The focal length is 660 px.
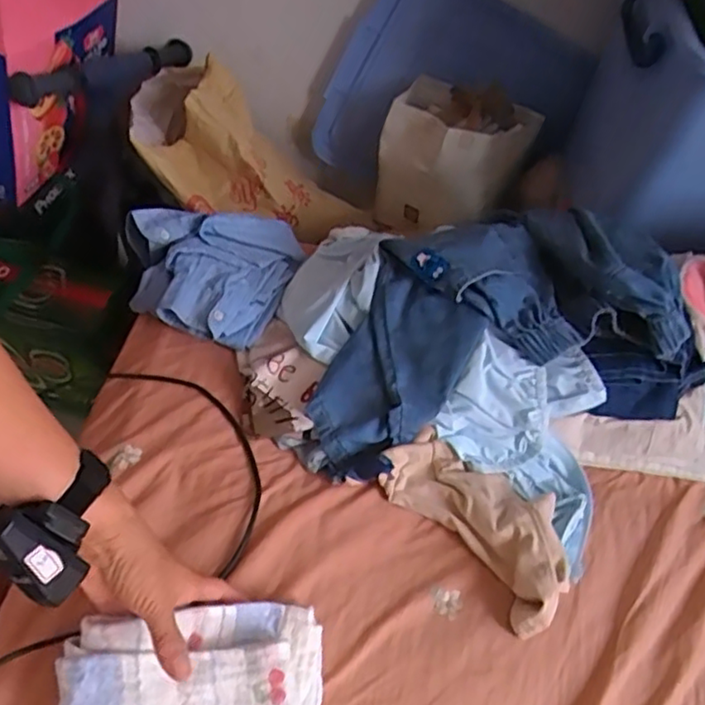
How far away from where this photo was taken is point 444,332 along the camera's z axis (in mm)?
646

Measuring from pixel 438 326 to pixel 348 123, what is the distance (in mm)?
620

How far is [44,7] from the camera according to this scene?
36.90 inches

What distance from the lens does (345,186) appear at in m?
1.181

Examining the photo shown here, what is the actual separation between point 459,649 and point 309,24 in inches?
34.90

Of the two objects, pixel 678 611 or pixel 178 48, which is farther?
pixel 178 48

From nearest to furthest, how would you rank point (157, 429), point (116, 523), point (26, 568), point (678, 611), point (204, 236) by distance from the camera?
point (26, 568)
point (116, 523)
point (678, 611)
point (157, 429)
point (204, 236)

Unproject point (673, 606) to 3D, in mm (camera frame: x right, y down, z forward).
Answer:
(279, 221, 576)

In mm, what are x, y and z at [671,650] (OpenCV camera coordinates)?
(265, 248, 551)

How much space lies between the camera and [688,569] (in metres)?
0.599

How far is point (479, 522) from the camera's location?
1.952 feet

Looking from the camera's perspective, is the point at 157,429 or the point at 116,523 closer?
the point at 116,523

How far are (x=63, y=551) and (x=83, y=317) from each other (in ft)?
2.197

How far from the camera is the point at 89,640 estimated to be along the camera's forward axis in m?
0.471

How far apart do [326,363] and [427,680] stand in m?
0.300

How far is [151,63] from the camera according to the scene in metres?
1.033

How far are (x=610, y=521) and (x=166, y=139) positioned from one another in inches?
32.14

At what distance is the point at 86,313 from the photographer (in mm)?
1010

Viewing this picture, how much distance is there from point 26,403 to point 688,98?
0.706m

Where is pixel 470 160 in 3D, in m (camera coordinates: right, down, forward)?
(0.180, -0.292, 1.010)

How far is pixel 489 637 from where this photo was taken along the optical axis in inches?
21.56

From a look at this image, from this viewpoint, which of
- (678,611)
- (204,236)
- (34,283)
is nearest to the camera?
(678,611)

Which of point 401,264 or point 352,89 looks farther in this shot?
point 352,89
